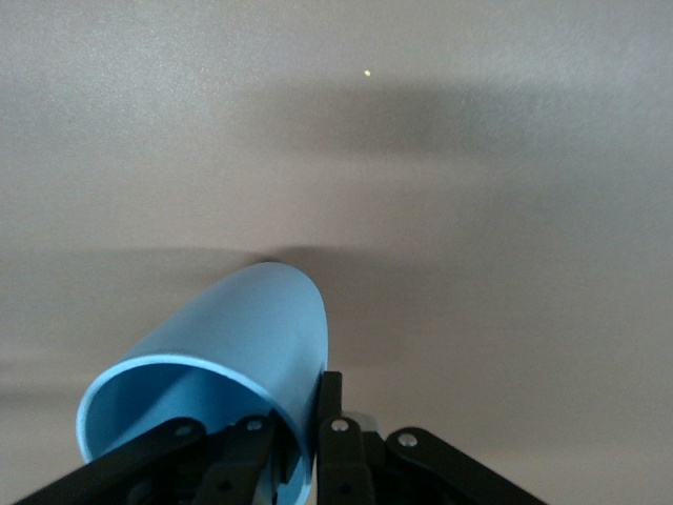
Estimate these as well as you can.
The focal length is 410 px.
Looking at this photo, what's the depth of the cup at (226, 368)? 11.1 centimetres.
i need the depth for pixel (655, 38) 20.4 centimetres.
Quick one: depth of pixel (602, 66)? 20.7 centimetres.
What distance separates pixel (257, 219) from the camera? 22.1 centimetres.
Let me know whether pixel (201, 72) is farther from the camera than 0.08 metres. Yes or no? Yes.
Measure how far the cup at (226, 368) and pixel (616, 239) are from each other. 24.2 centimetres.
